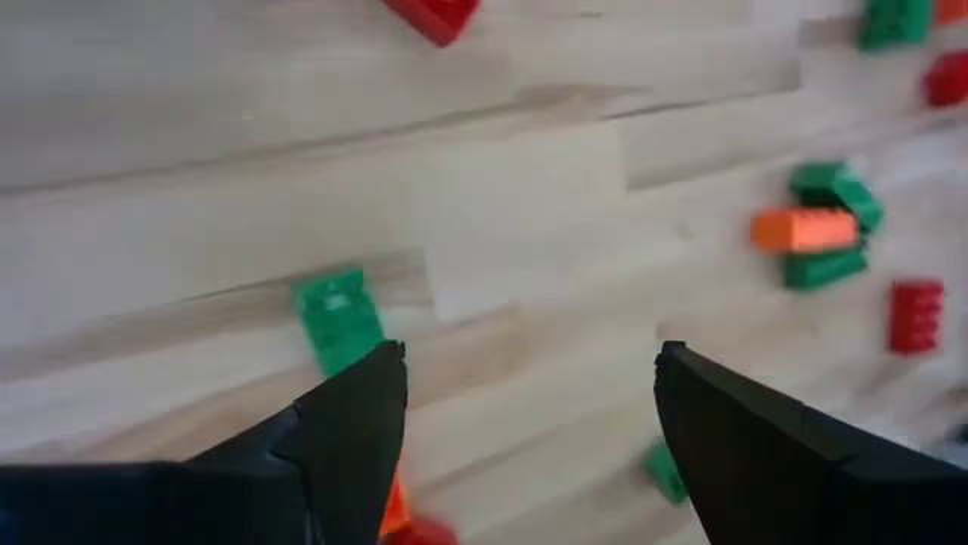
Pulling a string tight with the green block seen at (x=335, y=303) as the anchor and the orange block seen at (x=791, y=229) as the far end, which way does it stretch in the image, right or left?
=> Right.
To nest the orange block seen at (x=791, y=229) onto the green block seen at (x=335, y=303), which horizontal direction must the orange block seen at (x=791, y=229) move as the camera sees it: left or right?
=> Left.
